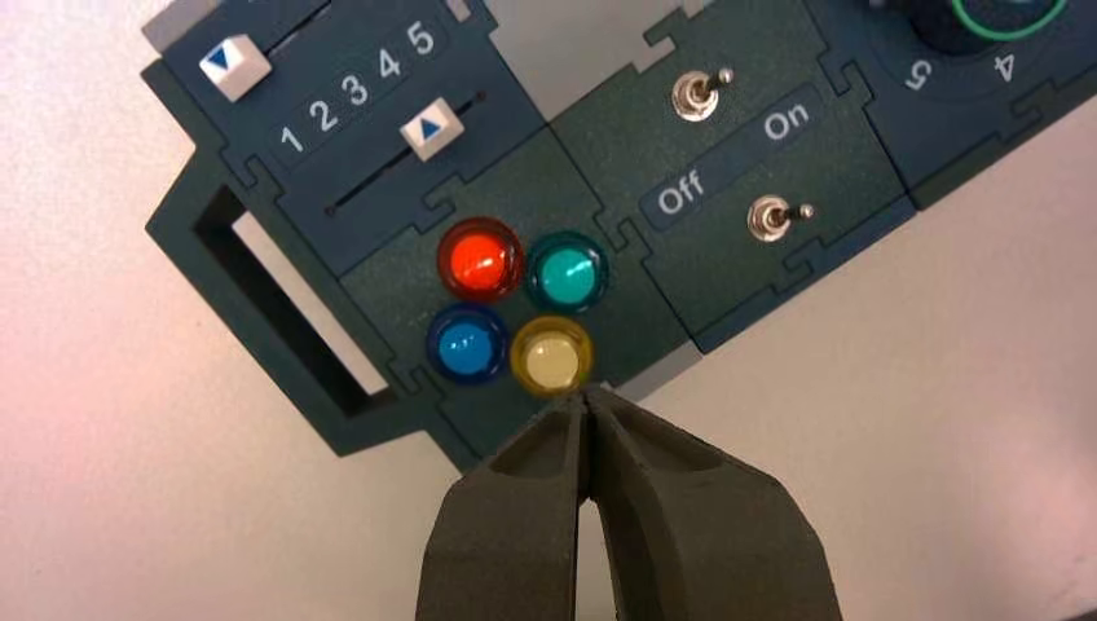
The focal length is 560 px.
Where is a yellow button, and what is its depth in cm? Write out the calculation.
Location: (551, 359)
Opposite edges: (510, 356), (593, 356)
Span in pixels = 593 − 510 = 83 px
Real span ≈ 3.2 cm
Depth = focal length × real span / span in pixels = 560 × 3.2 / 83 = 21.6 cm
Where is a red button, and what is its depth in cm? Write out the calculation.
Location: (483, 259)
Opposite edges: (437, 260), (524, 260)
Span in pixels = 524 − 437 = 87 px
Real span ≈ 3.2 cm
Depth = focal length × real span / span in pixels = 560 × 3.2 / 87 = 20.6 cm
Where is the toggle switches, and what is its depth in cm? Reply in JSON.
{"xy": [774, 217], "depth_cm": 20.6}
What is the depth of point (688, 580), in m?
0.07
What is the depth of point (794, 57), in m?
0.20
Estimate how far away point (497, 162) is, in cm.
20.5
